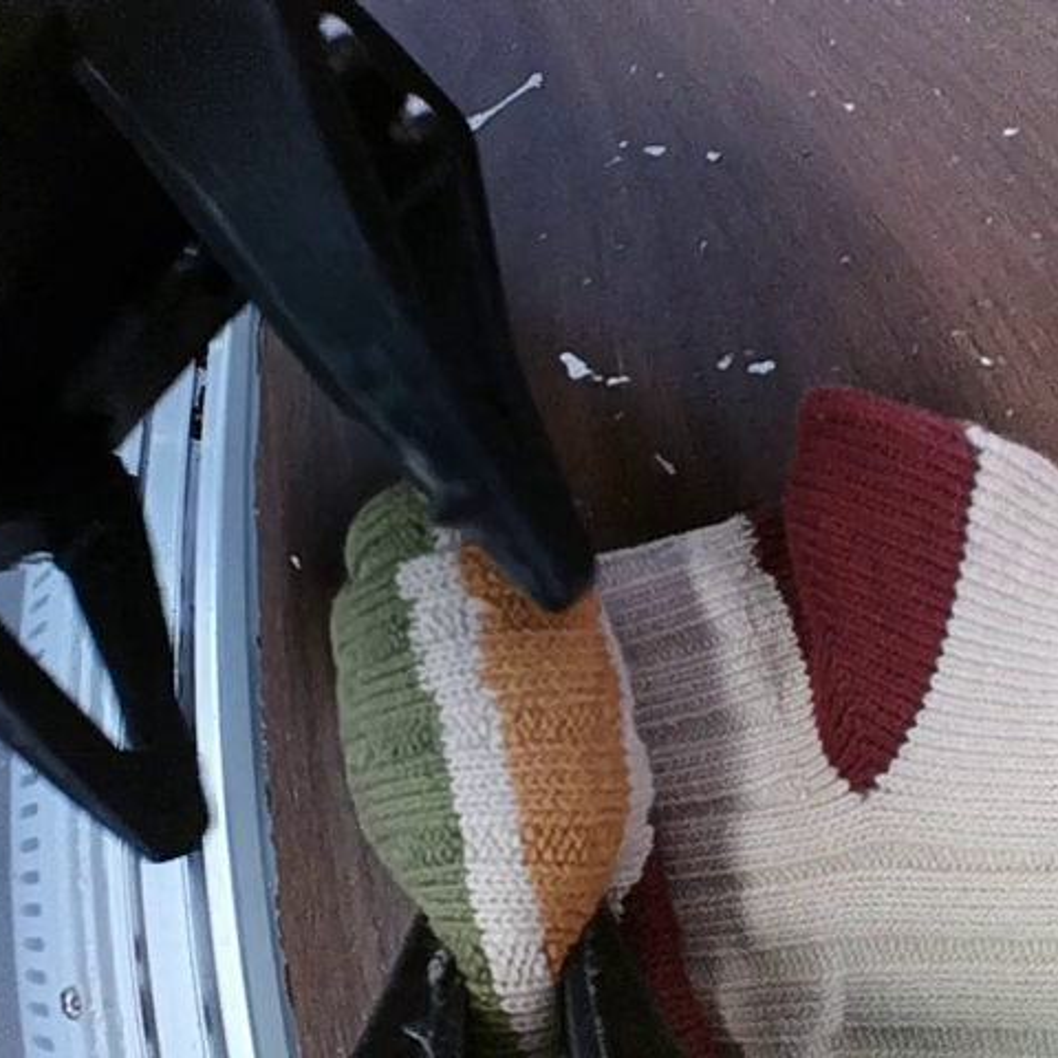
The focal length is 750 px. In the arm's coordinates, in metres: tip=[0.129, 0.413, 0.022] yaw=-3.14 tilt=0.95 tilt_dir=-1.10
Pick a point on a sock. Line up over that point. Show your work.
Sock: pixel (1023, 728)
Where the gripper would land: (576, 912)
Offset right in the picture ≈ 0.067 m
Offset up in the picture ≈ 0.019 m
Picture right, in the arm's axes = (cos(yaw), sin(yaw)) = (cos(-3.14), sin(-3.14)) = (-1.000, -0.002)
Picture up, in the arm's axes = (-sin(yaw), cos(yaw)) = (0.002, -1.000)
Move = offset right × picture right + offset up × picture up = 0.067 × (-1.000, -0.002) + 0.019 × (0.002, -1.000) = (-0.067, -0.019) m
Goal = tip + move = (0.129, 0.413) + (-0.067, -0.019) = (0.062, 0.394) m
Distance to move = √((-0.067)² + (-0.019)²) = 0.070 m
Lined up to begin with (within 0.02 m)? 0.070 ≥ 0.02, so no
